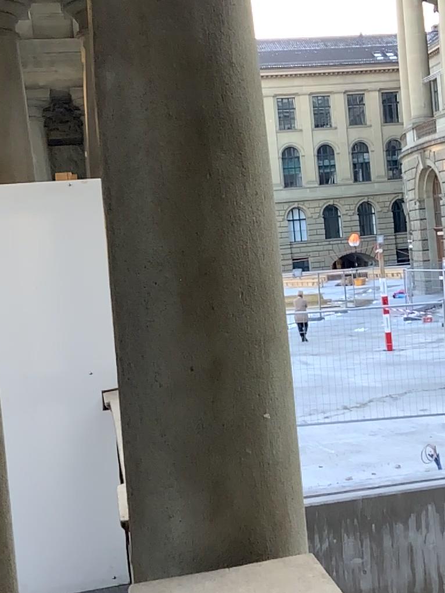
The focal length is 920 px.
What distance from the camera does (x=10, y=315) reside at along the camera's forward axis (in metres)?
4.86

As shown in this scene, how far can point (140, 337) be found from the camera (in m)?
2.07

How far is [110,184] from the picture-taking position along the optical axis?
6.98 ft

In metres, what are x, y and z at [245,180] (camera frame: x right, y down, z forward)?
(0.05, -0.26, 2.07)

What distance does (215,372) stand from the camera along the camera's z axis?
2044 mm

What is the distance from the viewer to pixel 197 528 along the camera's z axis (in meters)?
2.05

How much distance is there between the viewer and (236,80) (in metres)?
2.08

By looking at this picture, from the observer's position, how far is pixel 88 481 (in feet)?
16.0

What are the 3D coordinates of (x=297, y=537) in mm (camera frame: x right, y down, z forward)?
(173, 551, 2133)

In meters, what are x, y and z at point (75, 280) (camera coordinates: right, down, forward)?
(-0.76, -0.08, 4.87)

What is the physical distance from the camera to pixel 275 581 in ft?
6.06

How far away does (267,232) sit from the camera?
6.88 feet
